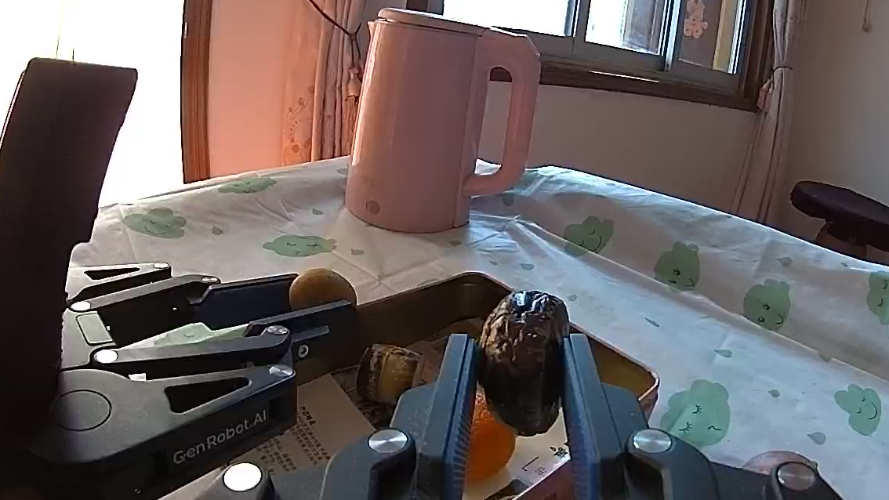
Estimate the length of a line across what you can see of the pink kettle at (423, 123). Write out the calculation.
Real span ≈ 17.4 cm
Endpoints: (358, 114), (529, 139)
Apparent span = √((529 - 358)² + (139 - 114)²) = 173 px
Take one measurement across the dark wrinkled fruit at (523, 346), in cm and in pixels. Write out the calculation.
Real span ≈ 3.7 cm
Endpoints: (513, 427), (530, 291)
Apparent span = √((530 - 513)² + (427 - 291)²) = 137 px
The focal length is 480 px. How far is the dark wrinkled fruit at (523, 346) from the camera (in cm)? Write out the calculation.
Depth = focal length · real span / apparent span = 480 · 3.7 / 137 = 13.0 cm
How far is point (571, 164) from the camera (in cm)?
158.5
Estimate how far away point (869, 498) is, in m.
0.19
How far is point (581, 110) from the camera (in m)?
1.52
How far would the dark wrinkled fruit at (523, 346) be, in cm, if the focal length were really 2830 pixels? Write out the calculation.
Depth = focal length · real span / apparent span = 2830 · 3.7 / 137 = 76.4 cm
